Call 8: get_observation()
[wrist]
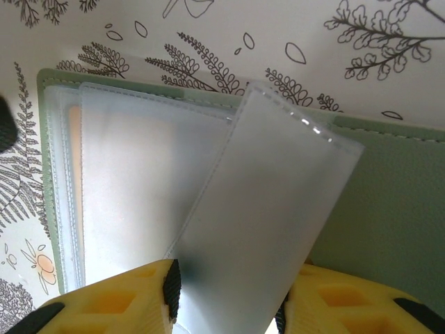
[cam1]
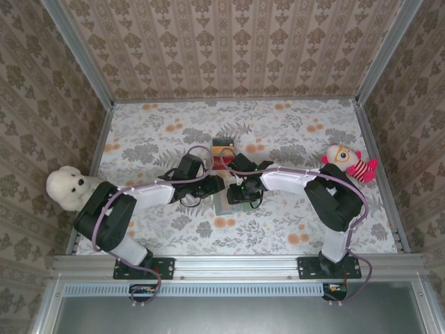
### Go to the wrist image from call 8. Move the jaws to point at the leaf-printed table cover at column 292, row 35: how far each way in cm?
1.7 to the right and 7.3 up

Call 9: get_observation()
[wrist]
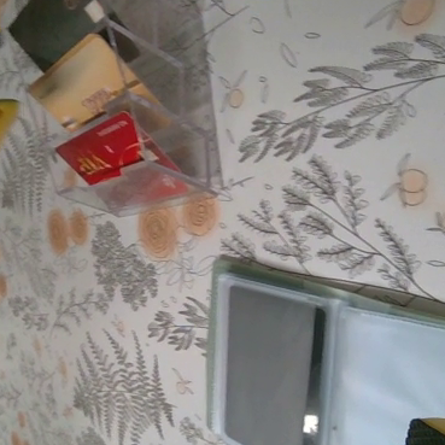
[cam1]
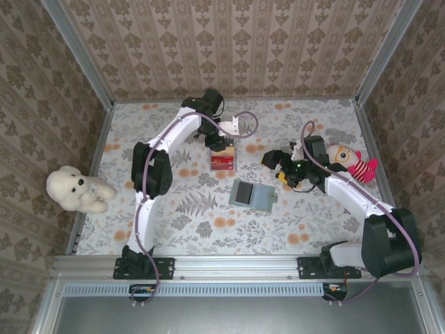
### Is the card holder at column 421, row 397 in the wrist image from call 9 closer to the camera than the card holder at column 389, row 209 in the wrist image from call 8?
Nope

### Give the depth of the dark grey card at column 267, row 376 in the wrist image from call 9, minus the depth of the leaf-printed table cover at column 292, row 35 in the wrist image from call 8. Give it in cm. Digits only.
16.0

